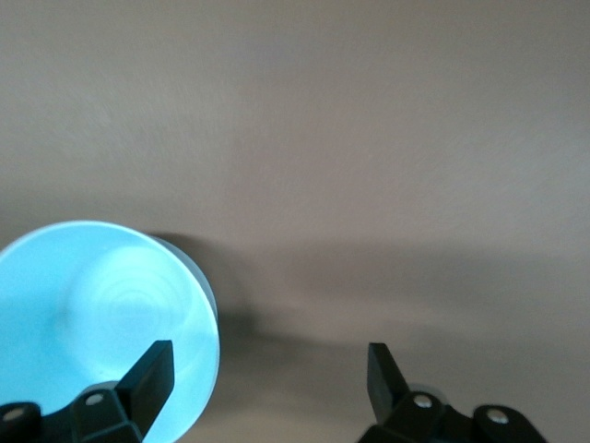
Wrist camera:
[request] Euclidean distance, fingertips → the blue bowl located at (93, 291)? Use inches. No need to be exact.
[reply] 4
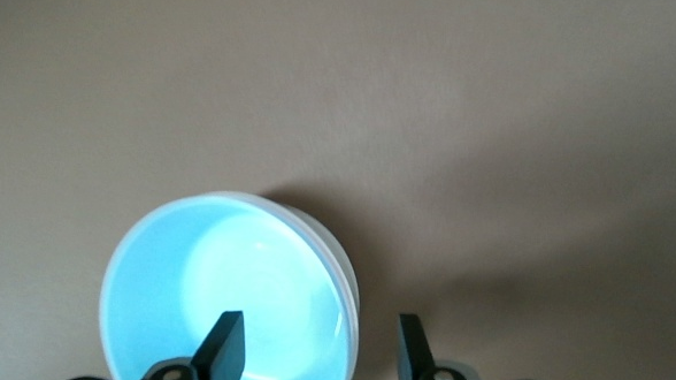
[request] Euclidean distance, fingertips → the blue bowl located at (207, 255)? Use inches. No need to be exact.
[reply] 4
